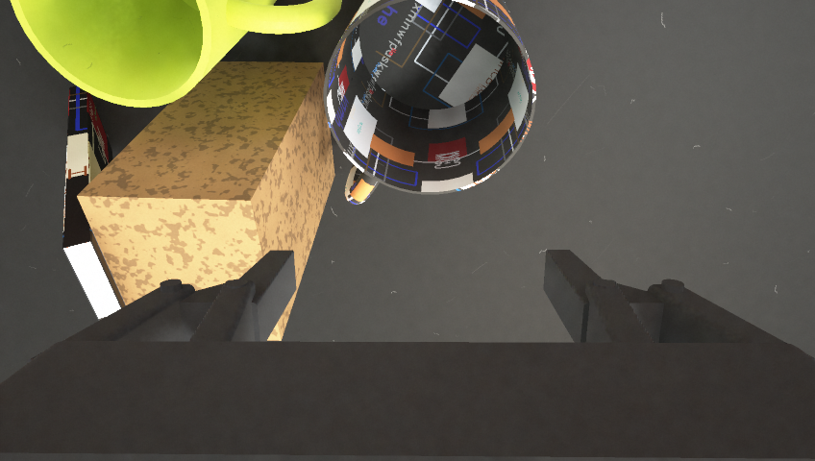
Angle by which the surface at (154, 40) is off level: 90°
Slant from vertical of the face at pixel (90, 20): 0°
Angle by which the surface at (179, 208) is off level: 0°
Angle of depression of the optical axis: 53°
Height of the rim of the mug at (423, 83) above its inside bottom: 8 cm
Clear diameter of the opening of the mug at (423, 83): 8 cm
